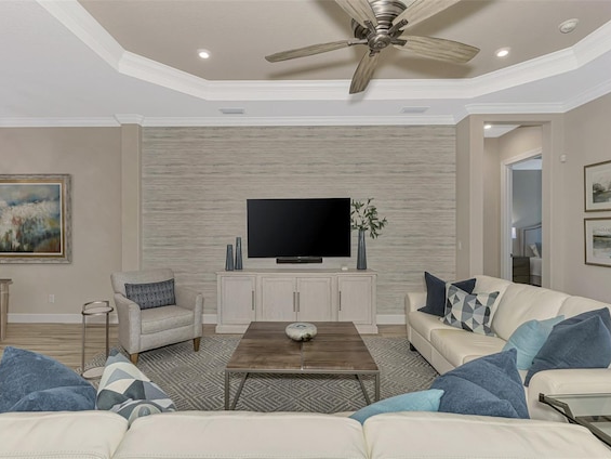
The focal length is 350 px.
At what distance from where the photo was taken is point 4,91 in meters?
3.70

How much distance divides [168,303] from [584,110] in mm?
5168

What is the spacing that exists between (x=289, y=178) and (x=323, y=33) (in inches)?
83.7

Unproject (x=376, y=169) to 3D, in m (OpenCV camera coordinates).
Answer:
(0.98, -0.84, 4.89)

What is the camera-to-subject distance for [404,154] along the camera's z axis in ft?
16.0

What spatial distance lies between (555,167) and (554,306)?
8.67ft

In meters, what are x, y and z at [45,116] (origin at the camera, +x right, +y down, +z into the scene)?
(-3.48, -1.52, 4.53)

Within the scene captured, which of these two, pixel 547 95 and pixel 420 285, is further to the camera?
pixel 420 285

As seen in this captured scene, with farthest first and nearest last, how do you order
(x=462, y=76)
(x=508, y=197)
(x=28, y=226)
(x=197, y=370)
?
1. (x=508, y=197)
2. (x=28, y=226)
3. (x=462, y=76)
4. (x=197, y=370)

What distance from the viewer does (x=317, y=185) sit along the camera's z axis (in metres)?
4.86

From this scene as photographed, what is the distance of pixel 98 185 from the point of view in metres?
4.73

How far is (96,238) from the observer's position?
473cm

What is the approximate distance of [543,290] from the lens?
8.97 ft

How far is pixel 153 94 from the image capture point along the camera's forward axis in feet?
12.6

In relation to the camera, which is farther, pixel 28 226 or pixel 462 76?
pixel 28 226

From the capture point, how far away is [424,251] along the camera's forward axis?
16.0 ft

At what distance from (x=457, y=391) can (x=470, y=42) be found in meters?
3.25

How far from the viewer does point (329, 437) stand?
2.49 feet

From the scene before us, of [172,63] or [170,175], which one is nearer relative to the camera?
[172,63]

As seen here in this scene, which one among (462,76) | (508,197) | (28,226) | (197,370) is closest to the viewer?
(197,370)

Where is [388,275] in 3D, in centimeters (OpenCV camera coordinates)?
(115, 64, 488)

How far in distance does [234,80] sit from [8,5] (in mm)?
2106

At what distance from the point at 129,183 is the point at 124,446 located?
450 centimetres
